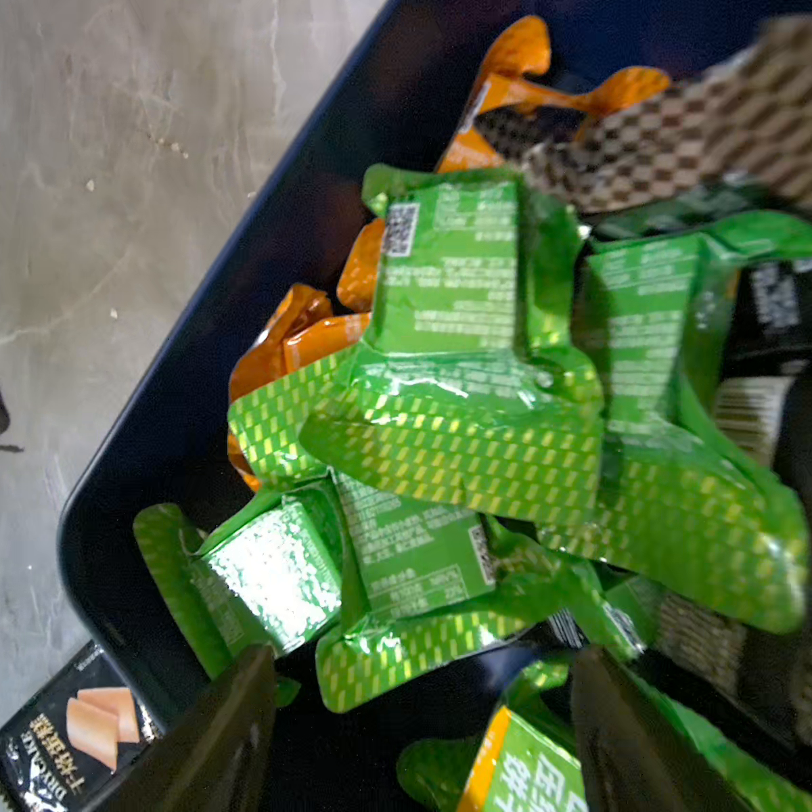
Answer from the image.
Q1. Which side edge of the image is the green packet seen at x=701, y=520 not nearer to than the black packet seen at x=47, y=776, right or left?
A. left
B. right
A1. A. left

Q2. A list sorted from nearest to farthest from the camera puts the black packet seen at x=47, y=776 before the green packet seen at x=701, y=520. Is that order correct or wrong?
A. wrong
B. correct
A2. A. wrong

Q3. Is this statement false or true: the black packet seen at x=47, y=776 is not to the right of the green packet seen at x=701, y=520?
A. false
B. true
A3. B. true

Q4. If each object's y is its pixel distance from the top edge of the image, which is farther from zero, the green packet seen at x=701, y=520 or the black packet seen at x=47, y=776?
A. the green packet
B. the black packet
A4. B. the black packet

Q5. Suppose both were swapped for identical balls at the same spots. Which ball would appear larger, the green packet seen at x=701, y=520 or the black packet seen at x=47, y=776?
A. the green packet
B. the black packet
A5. A. the green packet

